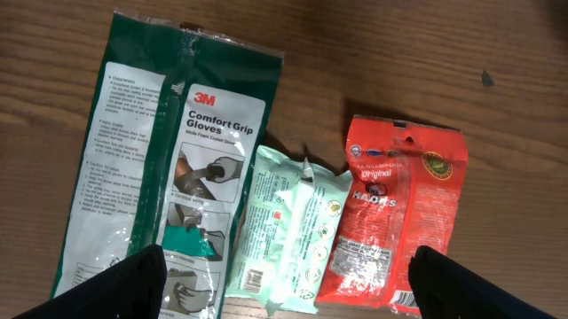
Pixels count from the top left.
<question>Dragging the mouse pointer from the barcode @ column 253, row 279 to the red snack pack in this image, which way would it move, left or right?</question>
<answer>Right.</answer>
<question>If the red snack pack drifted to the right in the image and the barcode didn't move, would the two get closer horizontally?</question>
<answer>No.</answer>
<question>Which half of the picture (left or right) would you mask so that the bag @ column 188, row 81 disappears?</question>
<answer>Left.</answer>
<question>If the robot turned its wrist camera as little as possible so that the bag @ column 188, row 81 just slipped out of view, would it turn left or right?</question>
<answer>Right.</answer>
